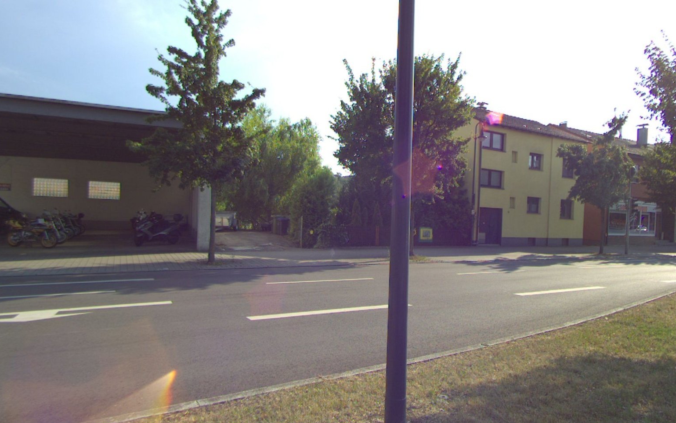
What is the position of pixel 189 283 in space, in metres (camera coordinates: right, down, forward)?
(-3.24, 1.52, 9.70)

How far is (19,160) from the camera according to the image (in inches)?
1240

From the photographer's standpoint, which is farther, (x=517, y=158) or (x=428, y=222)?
(x=517, y=158)

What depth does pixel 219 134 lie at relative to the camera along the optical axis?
555 inches

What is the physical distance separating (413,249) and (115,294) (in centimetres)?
1443

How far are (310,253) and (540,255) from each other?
11141 millimetres

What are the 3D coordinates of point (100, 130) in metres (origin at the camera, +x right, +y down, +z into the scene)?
(-10.38, -3.39, 19.74)

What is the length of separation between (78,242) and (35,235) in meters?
1.52

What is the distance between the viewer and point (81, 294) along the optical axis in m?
8.23

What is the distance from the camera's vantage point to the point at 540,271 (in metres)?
13.1

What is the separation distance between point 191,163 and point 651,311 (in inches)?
518

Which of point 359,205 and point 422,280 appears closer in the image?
point 422,280

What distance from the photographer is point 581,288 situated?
9678 mm

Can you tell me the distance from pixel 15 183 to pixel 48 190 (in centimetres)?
193

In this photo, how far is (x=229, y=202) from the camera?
3148 centimetres

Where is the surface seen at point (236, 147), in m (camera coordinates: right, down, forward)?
(-3.36, -2.03, 14.73)

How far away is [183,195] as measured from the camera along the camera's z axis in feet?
116

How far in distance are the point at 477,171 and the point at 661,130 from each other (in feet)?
59.1

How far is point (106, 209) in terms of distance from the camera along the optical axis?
110 feet

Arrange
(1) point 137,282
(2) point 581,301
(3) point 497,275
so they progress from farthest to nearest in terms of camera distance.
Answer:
(3) point 497,275
(1) point 137,282
(2) point 581,301

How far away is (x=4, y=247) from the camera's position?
1615 centimetres

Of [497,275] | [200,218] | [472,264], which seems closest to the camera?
[497,275]

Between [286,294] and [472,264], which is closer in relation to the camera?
[286,294]
